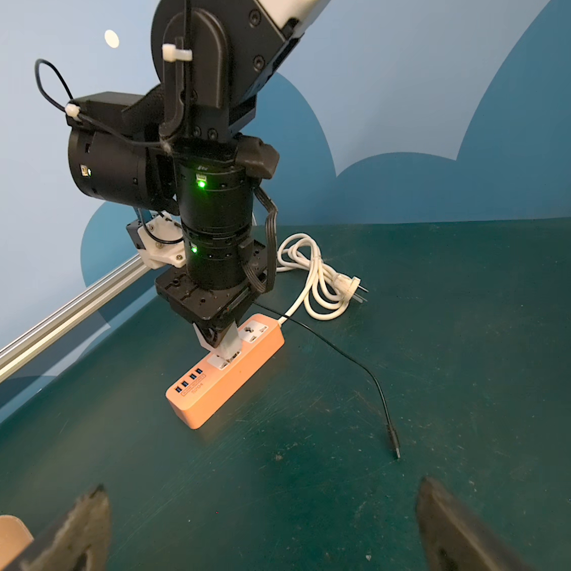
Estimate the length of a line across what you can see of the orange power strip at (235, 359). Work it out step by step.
Physical size ≈ 14.8 cm
Edges: (176, 414), (277, 322)
Apparent size = sqrt((277 - 176)^2 + (414 - 322)^2) = 137 px
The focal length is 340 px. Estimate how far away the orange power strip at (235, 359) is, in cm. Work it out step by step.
Depth = focal length * physical size / apparent size = 340 * 14.8 / 137 = 36.7 cm
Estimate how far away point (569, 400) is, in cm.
27.6
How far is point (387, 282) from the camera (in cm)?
46.2
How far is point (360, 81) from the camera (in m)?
0.547
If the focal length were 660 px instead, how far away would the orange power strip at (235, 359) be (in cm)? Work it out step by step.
Depth = focal length * physical size / apparent size = 660 * 14.8 / 137 = 71.3 cm
